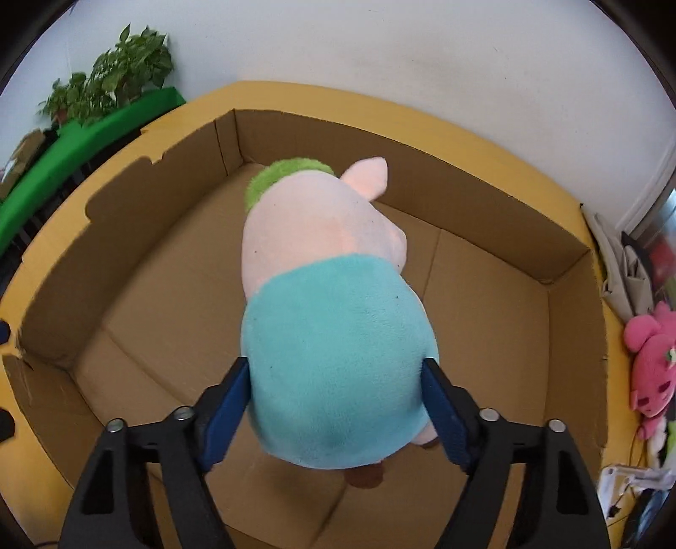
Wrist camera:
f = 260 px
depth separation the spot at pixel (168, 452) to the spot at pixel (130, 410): 9.3 cm
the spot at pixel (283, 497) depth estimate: 13.7 cm
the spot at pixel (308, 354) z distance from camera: 9.6 cm
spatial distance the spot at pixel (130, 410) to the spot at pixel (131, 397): 1.1 cm
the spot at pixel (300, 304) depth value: 10.3 cm
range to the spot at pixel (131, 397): 15.0 cm
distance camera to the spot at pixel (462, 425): 6.6 cm
